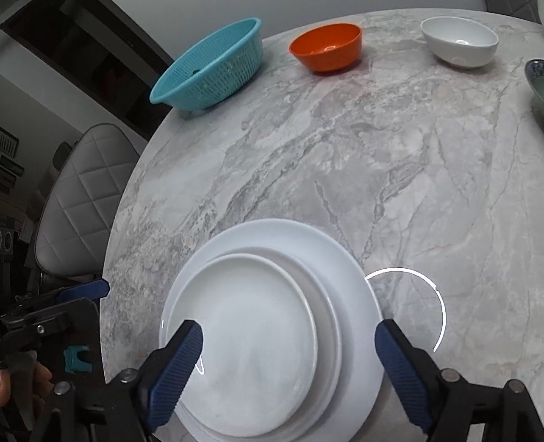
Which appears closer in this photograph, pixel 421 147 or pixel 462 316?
pixel 462 316

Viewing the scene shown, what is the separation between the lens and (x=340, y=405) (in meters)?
0.135

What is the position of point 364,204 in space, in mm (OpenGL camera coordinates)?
(80, 16, -216)

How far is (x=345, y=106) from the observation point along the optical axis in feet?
0.927

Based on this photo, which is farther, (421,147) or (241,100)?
(241,100)

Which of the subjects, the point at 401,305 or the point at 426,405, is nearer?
the point at 426,405

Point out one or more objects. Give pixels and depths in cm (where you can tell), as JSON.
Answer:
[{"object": "small plate", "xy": [248, 349], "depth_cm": 19.8}, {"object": "white bowl", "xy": [459, 41]}, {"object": "large plate", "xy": [346, 278], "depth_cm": 17.1}, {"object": "table", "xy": [434, 180], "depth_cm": 19.2}, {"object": "orange bowl", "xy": [326, 46]}]

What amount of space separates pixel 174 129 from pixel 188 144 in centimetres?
10.2

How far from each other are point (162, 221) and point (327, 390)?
1.026 ft

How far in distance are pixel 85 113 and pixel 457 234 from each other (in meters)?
2.200

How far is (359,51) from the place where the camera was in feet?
0.958

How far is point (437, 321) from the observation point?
147 mm

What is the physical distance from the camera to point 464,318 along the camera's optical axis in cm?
13.7

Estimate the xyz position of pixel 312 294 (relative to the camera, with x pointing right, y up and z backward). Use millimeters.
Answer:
(28, -50, -170)

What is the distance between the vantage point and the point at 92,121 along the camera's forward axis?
1524 mm

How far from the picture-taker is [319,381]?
0.458ft

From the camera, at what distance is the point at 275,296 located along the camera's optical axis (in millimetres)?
198

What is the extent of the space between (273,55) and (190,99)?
0.192m
